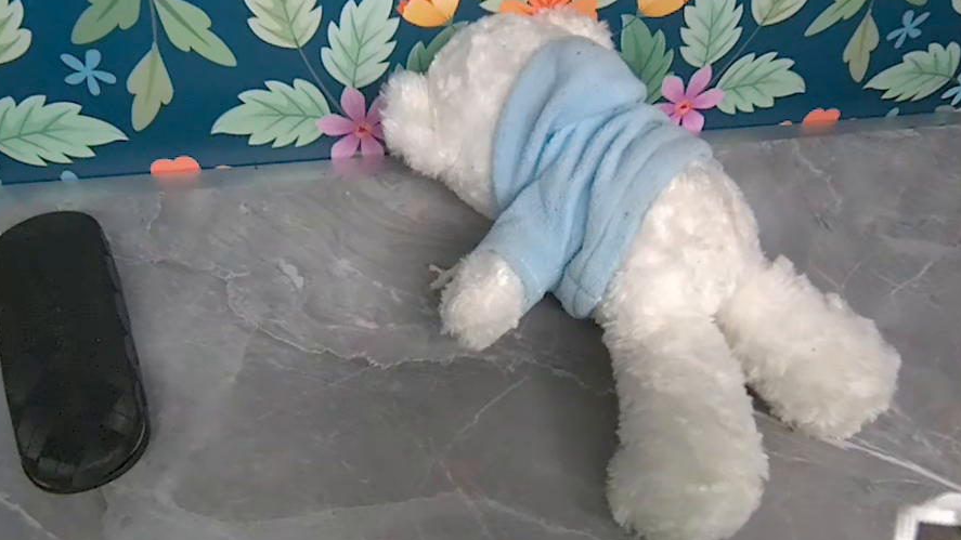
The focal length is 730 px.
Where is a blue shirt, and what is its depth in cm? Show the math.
Pixel: (587, 159)
Edges: (505, 260), (640, 82)
Span in the image = sqrt((640 - 505)**2 + (260 - 82)**2) = 223 px
Actual span ~ 11.4 cm
Depth = focal length * actual span / span in the image = 730 * 11.4 / 223 = 37.3 cm
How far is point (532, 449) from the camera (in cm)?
39.0
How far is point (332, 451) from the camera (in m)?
0.379
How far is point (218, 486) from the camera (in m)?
0.364
